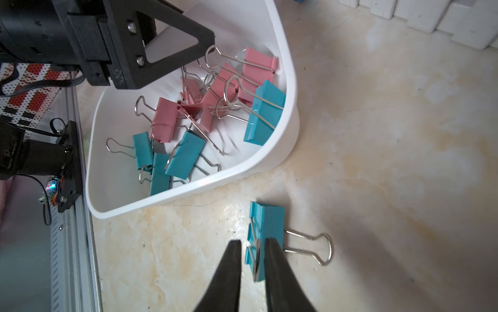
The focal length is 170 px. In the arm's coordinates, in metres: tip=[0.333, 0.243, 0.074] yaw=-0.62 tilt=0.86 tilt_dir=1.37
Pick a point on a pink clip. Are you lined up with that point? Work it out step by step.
Pink clip: pixel (253, 73)
Going straight down, the gripper lands at: (279, 240)
Gap right in the picture ≈ -0.017 m
Gap up in the picture ≈ 0.146 m
Picture right, in the arm's axes = (cos(yaw), sin(yaw)) = (cos(-0.62), sin(-0.62)) = (0.814, -0.581)
Picture up, in the arm's axes = (-sin(yaw), cos(yaw)) = (0.581, 0.814)
Move = gap right * picture right + gap up * picture up = -0.017 * (0.814, -0.581) + 0.146 * (0.581, 0.814) = (0.071, 0.129) m
Target = tip + move = (0.333, 0.243) + (0.071, 0.129) = (0.404, 0.372) m
Length of the move = sqrt(0.071^2 + 0.129^2) = 0.147 m
Lined up (within 0.02 m)? 0.147 >= 0.02, so no
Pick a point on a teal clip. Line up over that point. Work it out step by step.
Teal clip: pixel (267, 216)
Going straight down, the gripper lands at: (279, 240)
Gap right in the picture ≈ -0.005 m
Gap up in the picture ≈ 0.017 m
Picture right, in the arm's axes = (cos(yaw), sin(yaw)) = (cos(-0.62), sin(-0.62)) = (0.814, -0.581)
Picture up, in the arm's axes = (-sin(yaw), cos(yaw)) = (0.581, 0.814)
Move = gap right * picture right + gap up * picture up = -0.005 * (0.814, -0.581) + 0.017 * (0.581, 0.814) = (0.006, 0.017) m
Target = tip + move = (0.333, 0.243) + (0.006, 0.017) = (0.339, 0.260) m
Length of the move = sqrt(0.006^2 + 0.017^2) = 0.018 m
Lined up already (within 0.02 m)? 0.018 < 0.02, so yes
